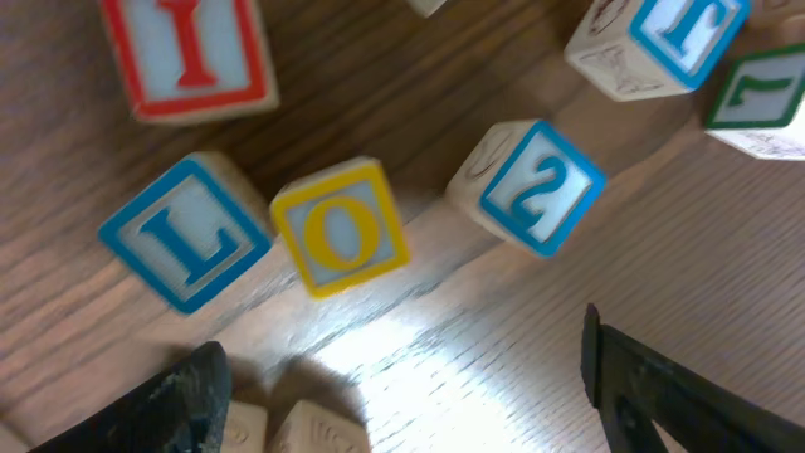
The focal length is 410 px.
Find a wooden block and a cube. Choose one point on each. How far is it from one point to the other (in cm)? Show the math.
Wooden block: pixel (333, 213), depth ≈ 10.4 cm
Cube: pixel (526, 184), depth ≈ 11.3 cm
Gap in the image plane ≈ 5.3 cm
Depth gap = 11.3 - 10.4 = 0.9 cm
Distance = √(gap in the image plane² + depth gap²) = √(5.3² + 0.9²) = 5.4 cm
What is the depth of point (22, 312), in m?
0.122
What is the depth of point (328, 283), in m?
0.108
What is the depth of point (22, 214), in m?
0.117
